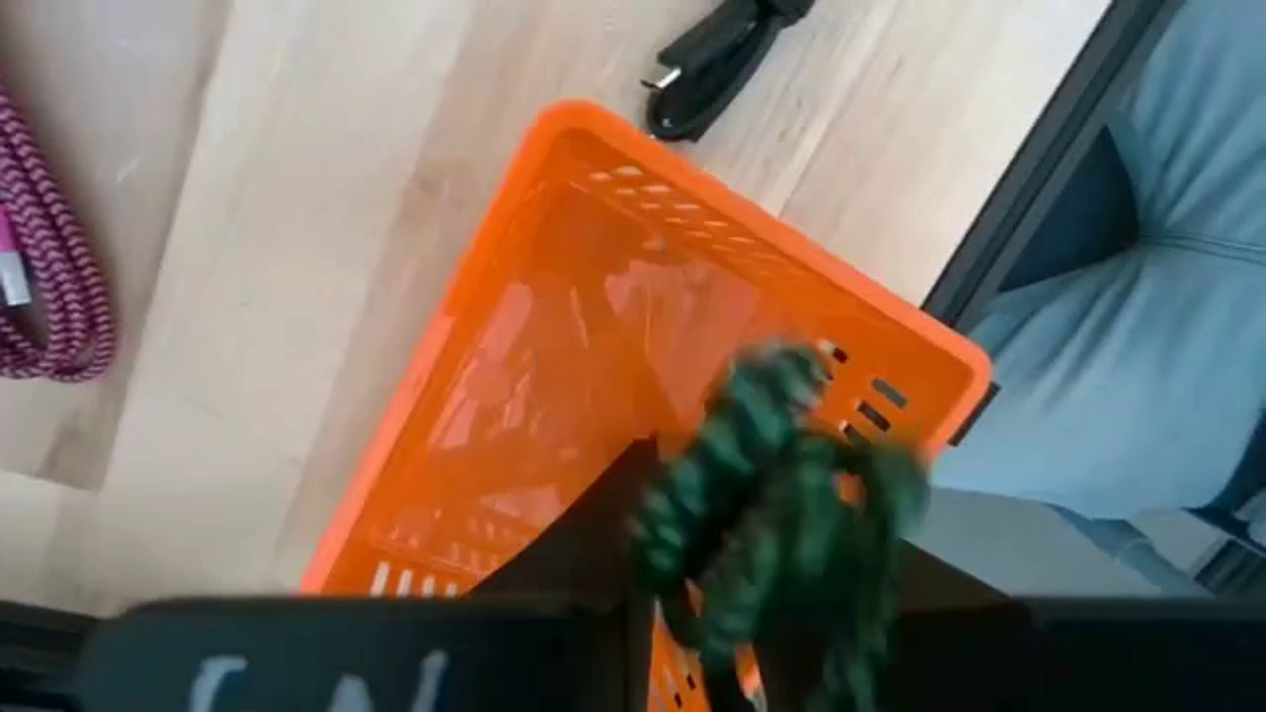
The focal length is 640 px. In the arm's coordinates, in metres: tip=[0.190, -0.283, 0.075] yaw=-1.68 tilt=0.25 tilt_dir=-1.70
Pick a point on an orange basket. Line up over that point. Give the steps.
Orange basket: pixel (630, 273)
Going straight down, the gripper lands at: (603, 333)
Error right in the picture ~ 0.007 m
Error up in the picture ~ 0.017 m
Picture right, in the arm's axes = (cos(yaw), sin(yaw)) = (cos(-1.68), sin(-1.68)) = (-0.109, -0.994)
Picture up, in the arm's axes = (-sin(yaw), cos(yaw)) = (0.994, -0.109)
Move = error right * picture right + error up * picture up = 0.007 * (-0.109, -0.994) + 0.017 * (0.994, -0.109) = (0.016, -0.009) m
Goal = tip + move = (0.190, -0.283) + (0.016, -0.009) = (0.206, -0.292) m
Distance to move = sqrt(0.016**2 + (-0.009)**2) = 0.018 m
Lined up to begin with (within 0.02 m)? 0.018 < 0.02, so yes
